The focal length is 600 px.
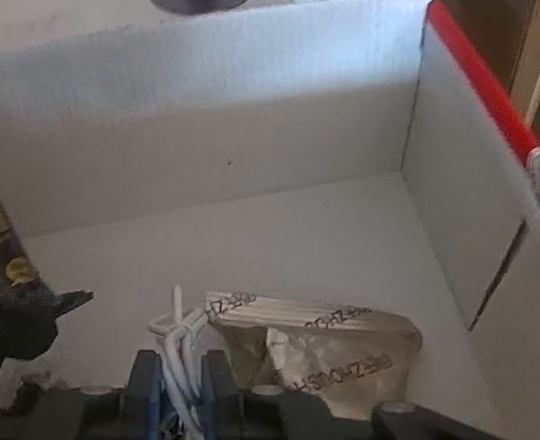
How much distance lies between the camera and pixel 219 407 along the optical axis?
0.342 feet

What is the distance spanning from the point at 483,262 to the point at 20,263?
176 millimetres

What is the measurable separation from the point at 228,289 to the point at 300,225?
0.05 meters

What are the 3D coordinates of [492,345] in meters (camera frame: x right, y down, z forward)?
(0.094, 0.051, 0.235)

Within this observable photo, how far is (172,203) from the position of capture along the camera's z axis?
0.971ft

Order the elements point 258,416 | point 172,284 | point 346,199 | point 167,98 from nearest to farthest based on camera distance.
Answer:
point 258,416 < point 167,98 < point 172,284 < point 346,199

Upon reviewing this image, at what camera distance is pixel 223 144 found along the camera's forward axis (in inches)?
10.87

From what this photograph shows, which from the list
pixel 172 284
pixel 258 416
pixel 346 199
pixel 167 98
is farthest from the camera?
pixel 346 199

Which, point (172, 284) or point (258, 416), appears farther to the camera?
point (172, 284)

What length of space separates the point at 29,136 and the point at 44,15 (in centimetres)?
23.8

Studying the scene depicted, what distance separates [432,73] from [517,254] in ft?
0.30

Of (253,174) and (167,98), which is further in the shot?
(253,174)

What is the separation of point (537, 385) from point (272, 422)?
0.14 meters

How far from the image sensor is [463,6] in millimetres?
1829

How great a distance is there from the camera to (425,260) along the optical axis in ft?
0.93

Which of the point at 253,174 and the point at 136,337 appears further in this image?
the point at 253,174

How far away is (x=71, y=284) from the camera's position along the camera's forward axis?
273 millimetres

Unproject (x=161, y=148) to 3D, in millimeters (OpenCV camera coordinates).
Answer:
(-49, -32, 270)

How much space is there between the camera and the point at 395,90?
27.3cm

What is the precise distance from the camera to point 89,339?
25.5cm

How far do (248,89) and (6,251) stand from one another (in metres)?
0.13

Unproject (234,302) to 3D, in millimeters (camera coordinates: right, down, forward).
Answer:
(-14, 32, 234)

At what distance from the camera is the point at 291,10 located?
0.23 metres
